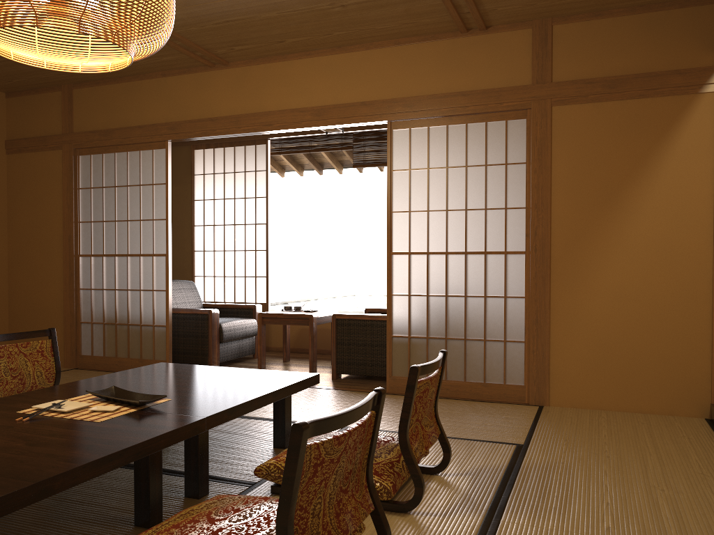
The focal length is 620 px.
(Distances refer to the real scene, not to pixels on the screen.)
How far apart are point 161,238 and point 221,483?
728cm

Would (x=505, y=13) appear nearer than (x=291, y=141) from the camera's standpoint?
Yes

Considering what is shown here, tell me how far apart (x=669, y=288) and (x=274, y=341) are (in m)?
4.06

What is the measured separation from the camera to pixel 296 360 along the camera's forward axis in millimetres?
5949

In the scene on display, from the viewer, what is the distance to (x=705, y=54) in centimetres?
366

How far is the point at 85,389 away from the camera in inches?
109

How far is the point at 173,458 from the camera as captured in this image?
9.56 ft

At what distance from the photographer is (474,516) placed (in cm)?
224

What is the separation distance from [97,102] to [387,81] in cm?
262

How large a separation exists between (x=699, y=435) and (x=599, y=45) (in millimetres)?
2385

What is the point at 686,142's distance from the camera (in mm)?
3700

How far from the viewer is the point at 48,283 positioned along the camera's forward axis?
5.56 m

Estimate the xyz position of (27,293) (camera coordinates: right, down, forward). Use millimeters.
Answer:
(-3012, 126, 5652)

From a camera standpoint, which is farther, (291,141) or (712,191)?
(291,141)

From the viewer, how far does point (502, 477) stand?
8.71ft

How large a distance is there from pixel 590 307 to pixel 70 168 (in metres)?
4.42

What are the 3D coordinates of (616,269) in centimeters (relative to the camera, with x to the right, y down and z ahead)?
(162, -6, 385)

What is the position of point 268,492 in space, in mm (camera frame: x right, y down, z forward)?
(-356, 852, 2479)

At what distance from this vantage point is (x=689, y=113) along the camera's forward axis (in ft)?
12.1

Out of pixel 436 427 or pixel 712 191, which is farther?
pixel 712 191

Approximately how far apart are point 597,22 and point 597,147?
777mm

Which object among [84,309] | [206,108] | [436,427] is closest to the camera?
[436,427]

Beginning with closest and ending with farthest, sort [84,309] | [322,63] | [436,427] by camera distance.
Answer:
[436,427] < [322,63] < [84,309]
